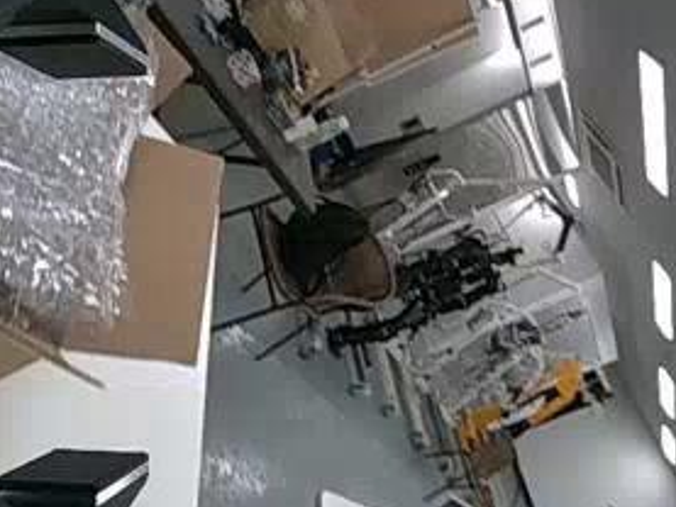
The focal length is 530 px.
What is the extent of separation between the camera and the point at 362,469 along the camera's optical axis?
322.0cm

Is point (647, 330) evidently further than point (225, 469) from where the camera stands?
Yes

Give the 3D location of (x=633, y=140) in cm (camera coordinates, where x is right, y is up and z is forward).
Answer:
(258.3, 99.9, 436.9)

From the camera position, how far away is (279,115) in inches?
64.76

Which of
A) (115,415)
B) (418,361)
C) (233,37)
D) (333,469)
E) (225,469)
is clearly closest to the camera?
(115,415)

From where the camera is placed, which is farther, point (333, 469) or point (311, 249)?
point (333, 469)

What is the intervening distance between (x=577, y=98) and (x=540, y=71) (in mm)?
1334

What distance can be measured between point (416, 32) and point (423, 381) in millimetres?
3074

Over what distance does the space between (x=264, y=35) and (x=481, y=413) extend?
569.4cm

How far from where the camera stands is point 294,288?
219.3 centimetres

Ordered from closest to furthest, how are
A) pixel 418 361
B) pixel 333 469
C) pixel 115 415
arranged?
pixel 115 415 < pixel 333 469 < pixel 418 361

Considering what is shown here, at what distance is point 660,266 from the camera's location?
5.012m

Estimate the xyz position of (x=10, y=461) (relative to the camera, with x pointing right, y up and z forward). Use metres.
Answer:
(-0.223, -0.144, 0.388)

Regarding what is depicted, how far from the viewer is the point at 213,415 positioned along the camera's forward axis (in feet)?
7.123

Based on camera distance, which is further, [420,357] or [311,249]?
[420,357]

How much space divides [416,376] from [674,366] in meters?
3.595

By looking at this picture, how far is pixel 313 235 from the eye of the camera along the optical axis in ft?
7.196

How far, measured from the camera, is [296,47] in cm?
181.9

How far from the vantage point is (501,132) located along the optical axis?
4.956m

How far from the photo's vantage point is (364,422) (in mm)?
3562

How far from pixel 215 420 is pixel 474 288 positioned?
1909 mm

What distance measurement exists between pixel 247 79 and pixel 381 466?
2.827m

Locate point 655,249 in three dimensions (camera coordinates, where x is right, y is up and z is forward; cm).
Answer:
(319.4, 3.9, 499.1)
